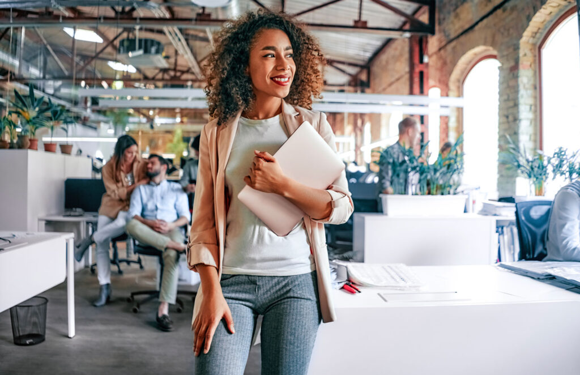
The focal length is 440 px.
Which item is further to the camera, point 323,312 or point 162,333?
point 162,333

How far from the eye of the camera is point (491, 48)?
6.73 meters

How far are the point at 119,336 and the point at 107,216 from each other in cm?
140

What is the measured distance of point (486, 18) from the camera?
6656 millimetres

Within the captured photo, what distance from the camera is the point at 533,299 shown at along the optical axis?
1.41m

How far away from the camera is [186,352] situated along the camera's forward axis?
2.86 metres

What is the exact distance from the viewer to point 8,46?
9.52 m

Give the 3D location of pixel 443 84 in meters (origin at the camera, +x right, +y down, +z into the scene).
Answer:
(2.91, -1.94, 8.28)

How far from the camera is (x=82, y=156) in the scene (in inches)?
217

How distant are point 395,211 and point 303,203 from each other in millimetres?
2049

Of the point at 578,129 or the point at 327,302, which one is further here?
the point at 578,129

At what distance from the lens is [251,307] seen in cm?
105

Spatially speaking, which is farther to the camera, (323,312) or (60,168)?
(60,168)

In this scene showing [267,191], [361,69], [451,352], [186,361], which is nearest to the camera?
[267,191]

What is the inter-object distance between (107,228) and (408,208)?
2.74 m

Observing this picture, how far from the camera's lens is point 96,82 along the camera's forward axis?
13.4 meters

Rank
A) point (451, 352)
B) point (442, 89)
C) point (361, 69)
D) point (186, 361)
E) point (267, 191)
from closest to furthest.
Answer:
point (267, 191) < point (451, 352) < point (186, 361) < point (442, 89) < point (361, 69)

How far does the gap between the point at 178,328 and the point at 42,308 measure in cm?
94

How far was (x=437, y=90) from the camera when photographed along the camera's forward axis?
776 centimetres

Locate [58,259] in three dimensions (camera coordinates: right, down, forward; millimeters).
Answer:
(-1376, 430, 2605)

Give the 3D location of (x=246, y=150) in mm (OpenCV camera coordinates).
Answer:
(-110, -93, 1110)

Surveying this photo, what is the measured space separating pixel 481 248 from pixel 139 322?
2597mm

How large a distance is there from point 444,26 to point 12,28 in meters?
8.48
